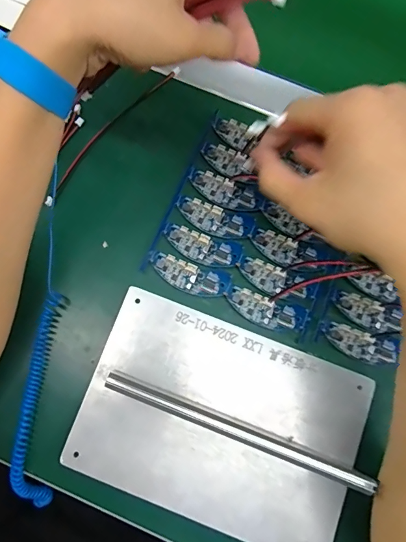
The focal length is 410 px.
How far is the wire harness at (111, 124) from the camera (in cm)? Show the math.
Opposite edges: (54, 189), (177, 66)
Actual size ≈ 15.2 cm
Size in pixels = √((177 - 54)² + (189 - 66)²) = 174 px
Distance = focal length × actual size / size in pixels = 410 × 15.2 / 174 = 35.8 cm
